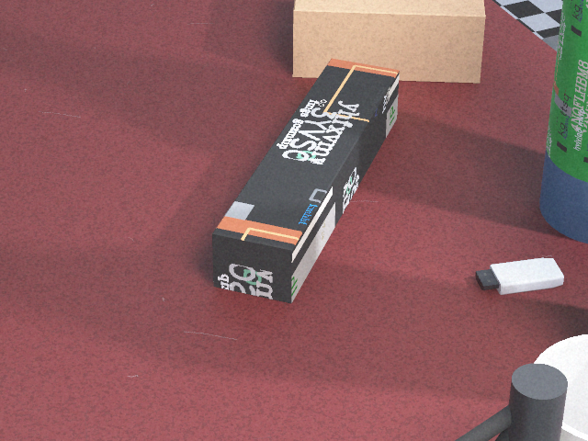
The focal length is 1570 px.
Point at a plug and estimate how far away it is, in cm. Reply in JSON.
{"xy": [521, 276], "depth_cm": 84.7}
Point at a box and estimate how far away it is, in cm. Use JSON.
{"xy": [305, 182], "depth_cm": 86.8}
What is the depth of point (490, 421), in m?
0.41
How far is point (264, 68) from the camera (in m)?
1.05
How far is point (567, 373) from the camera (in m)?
0.66
